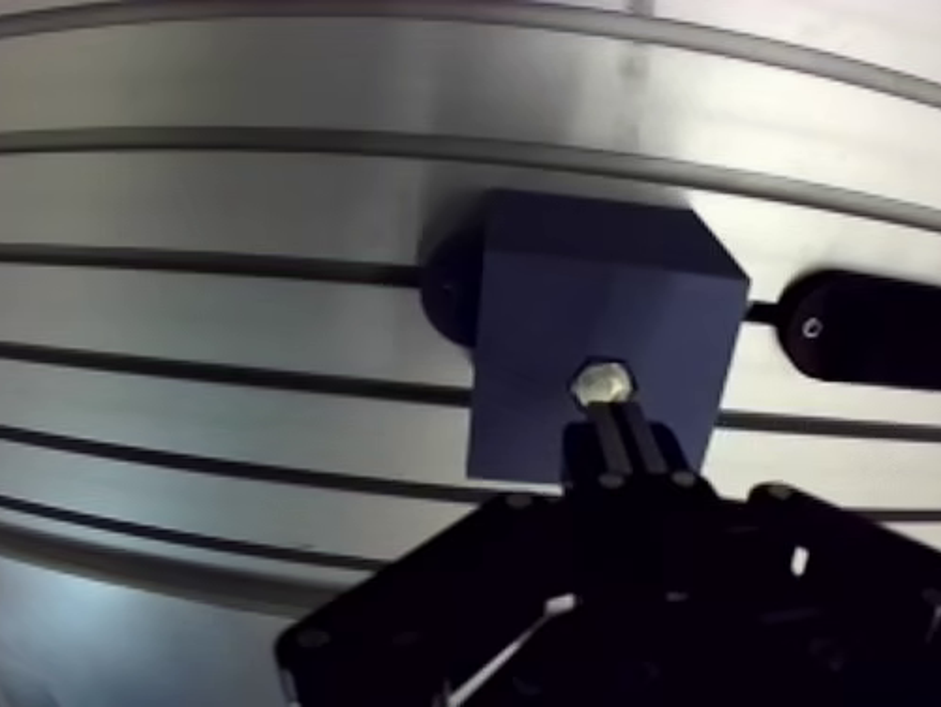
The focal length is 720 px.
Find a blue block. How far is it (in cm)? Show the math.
Position in the image: (615, 286)
Edges: (477, 334), (732, 349)
Apparent size = √((732 - 477)² + (349 - 334)²) = 255 px
Real size ≈ 7.3 cm
Distance = focal length · real size / apparent size = 720 · 7.3 / 255 = 20.6 cm
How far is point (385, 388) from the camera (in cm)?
29.5
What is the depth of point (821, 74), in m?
0.226
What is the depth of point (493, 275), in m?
0.192
